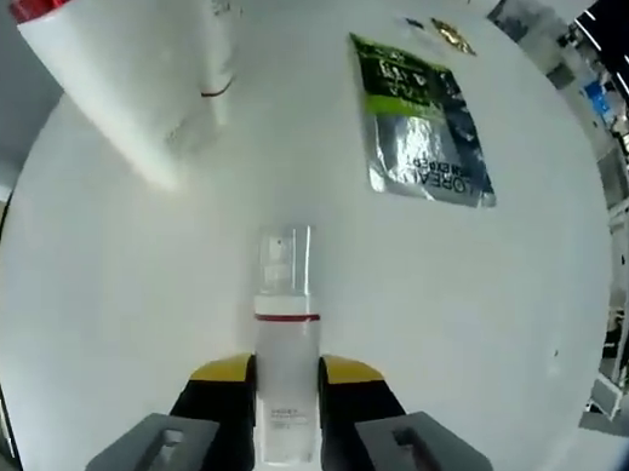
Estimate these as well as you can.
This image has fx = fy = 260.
Input: How far would I have to move to get from point column 390, row 145 to point column 273, row 414 in a straight line? Measure in centimetres.
Output: 17.0 centimeters
Input: From where this photo was taken, how far away is point column 458, row 306? Measure in centimetres.
Output: 15.6 centimeters
Input: Can you tell how far point column 84, row 263 is from the camera? Measure in centimetres.
Output: 10.5 centimeters
Input: Checking: how far is point column 352, row 113 from point column 84, row 263? Measure in centimetres.
Output: 19.8 centimeters
Input: Find the depth of point column 390, row 145. Measure in centimetres.
Output: 16.1 centimeters
Input: How far off is point column 119, row 401 from whoever took this picture? Measure in centimetres.
Output: 9.5 centimeters
Input: With point column 273, row 414 as zero, what's the depth of point column 352, row 113? Measure in centimetres.
Output: 7.0 centimeters
